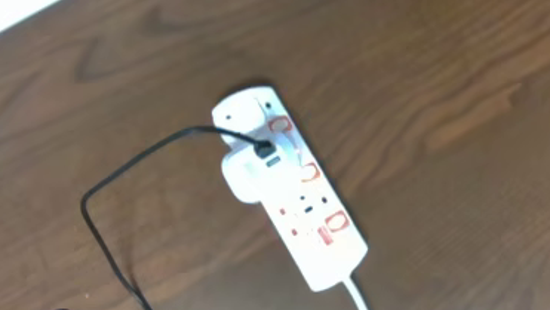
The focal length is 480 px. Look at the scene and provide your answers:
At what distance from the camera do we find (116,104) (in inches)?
20.71

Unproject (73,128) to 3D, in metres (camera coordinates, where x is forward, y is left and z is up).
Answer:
(0.527, 0.214, 0.028)

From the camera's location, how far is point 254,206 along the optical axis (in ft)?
1.598

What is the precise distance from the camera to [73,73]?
53.9 centimetres

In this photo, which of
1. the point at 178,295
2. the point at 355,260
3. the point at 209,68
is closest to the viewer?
the point at 355,260

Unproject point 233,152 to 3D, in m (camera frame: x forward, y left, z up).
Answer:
(0.451, 0.038, 0.003)

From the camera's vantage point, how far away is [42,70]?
543 mm

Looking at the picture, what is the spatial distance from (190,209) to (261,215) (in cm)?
7.3

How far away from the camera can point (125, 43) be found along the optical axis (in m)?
0.538

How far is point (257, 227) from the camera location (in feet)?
1.585

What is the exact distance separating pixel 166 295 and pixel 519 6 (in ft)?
1.538

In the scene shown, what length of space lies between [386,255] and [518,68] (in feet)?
0.768

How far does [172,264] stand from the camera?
48.7 centimetres

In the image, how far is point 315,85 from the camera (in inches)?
19.80

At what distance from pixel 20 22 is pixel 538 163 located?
57.6cm

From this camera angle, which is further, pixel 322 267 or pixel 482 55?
pixel 482 55

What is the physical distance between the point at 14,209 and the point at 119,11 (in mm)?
241

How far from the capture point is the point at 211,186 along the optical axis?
1.631 ft

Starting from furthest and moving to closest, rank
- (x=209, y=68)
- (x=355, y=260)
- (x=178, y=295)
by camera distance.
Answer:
1. (x=209, y=68)
2. (x=178, y=295)
3. (x=355, y=260)

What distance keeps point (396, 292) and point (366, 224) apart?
0.232ft

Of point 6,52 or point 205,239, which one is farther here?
point 6,52

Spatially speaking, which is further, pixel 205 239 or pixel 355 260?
pixel 205 239

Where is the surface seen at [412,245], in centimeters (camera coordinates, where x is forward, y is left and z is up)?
(46.1, -13.5, -8.8)
